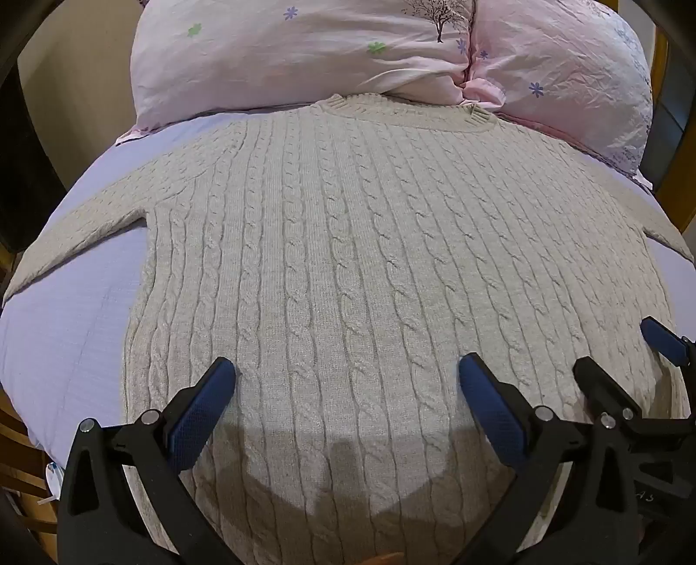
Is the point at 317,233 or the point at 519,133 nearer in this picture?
the point at 317,233

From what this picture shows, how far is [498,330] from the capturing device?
11.5 cm

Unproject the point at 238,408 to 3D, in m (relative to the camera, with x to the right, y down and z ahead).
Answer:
(-0.045, 0.052, 0.097)

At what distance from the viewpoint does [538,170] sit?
0.21 metres

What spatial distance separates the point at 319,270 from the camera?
0.440ft

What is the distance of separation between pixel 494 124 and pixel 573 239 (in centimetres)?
19.9

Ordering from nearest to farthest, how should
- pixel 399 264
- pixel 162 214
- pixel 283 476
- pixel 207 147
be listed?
pixel 283 476 < pixel 399 264 < pixel 162 214 < pixel 207 147

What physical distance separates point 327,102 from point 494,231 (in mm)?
241

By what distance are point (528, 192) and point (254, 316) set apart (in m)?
0.23

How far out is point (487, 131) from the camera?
0.812ft

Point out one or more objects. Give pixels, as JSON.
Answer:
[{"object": "bed", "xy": [65, 330]}]

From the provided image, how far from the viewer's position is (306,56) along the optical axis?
22.8cm

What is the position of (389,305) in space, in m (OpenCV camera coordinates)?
(0.020, 0.010, 0.124)

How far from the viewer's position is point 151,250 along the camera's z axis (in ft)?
0.45

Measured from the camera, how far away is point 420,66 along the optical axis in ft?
0.79

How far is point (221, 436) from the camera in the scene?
90 millimetres

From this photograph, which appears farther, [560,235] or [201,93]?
[201,93]

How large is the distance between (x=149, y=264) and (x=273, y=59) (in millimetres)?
272
